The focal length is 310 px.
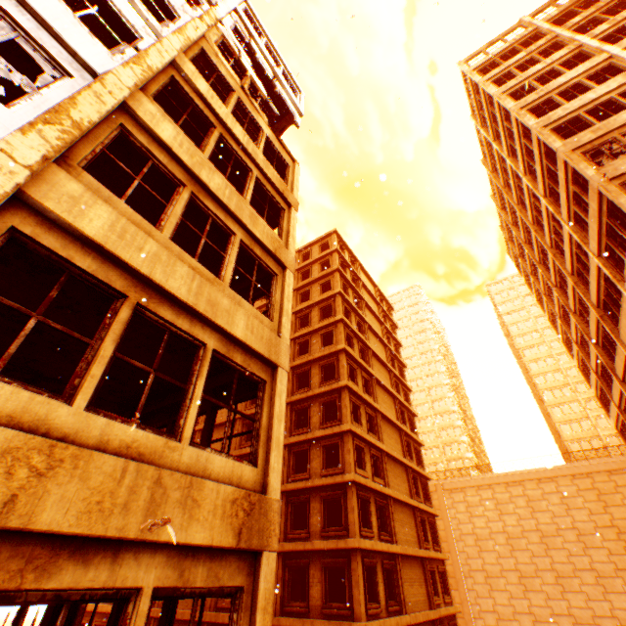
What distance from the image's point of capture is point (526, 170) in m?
22.0

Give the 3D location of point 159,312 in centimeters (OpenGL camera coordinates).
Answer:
(-225, 1, -459)

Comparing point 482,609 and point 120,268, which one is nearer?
point 120,268

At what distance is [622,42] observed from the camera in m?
17.4

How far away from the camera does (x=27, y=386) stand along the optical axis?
306 cm

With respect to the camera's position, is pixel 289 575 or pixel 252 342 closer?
pixel 252 342

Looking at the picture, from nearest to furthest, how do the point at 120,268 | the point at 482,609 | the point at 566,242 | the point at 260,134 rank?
the point at 120,268 < the point at 260,134 < the point at 566,242 < the point at 482,609

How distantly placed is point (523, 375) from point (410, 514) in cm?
6516

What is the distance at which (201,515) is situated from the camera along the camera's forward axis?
12.7 feet

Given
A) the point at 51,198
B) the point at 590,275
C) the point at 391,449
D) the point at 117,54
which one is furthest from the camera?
the point at 391,449

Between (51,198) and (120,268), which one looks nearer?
(51,198)

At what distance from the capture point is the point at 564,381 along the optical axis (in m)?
55.6

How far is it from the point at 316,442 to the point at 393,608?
9285mm

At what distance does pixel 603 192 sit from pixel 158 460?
740 inches

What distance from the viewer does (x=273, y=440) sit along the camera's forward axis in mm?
5465

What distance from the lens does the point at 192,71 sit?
785cm

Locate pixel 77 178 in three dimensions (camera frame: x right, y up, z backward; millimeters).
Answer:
(-3209, 1835, -4270)

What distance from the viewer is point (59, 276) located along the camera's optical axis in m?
4.87

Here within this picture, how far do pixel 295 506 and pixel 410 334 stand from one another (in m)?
61.7

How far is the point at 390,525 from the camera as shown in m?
20.0

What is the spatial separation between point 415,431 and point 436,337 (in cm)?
4910

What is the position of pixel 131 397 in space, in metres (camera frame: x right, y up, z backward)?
(-4.72, -2.20, -8.15)

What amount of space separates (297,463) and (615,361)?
23718mm
